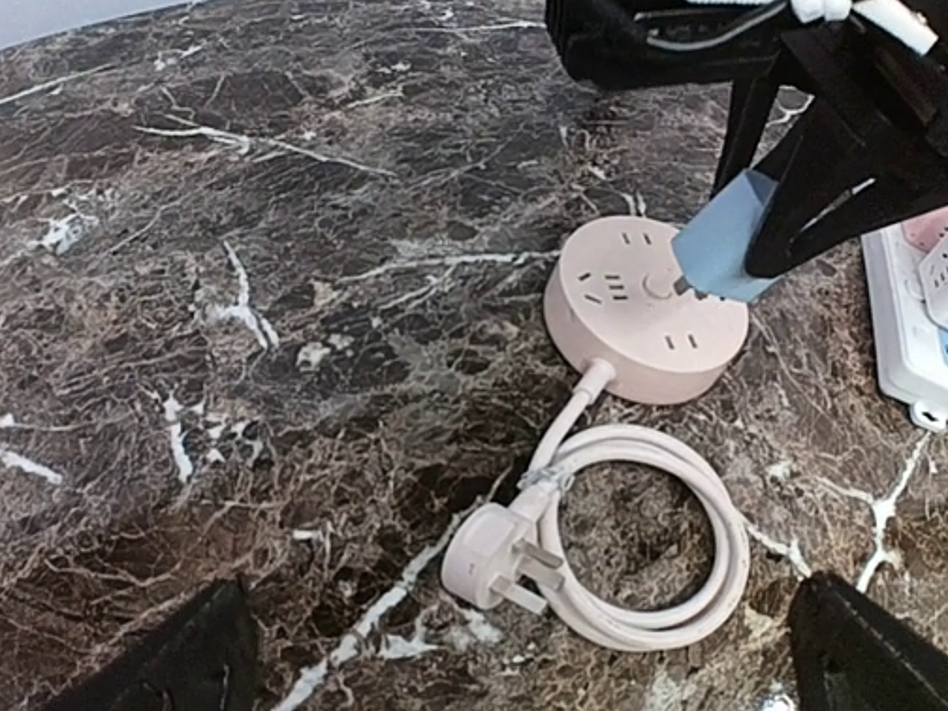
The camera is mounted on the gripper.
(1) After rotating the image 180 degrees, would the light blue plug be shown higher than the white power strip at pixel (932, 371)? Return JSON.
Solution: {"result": "no"}
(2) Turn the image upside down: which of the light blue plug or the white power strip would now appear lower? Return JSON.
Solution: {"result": "the light blue plug"}
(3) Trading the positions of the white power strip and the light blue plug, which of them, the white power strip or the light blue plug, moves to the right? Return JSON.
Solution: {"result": "the light blue plug"}
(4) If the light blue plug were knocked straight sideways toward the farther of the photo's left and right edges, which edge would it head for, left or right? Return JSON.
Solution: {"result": "left"}
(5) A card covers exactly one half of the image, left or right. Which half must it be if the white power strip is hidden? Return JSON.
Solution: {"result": "right"}
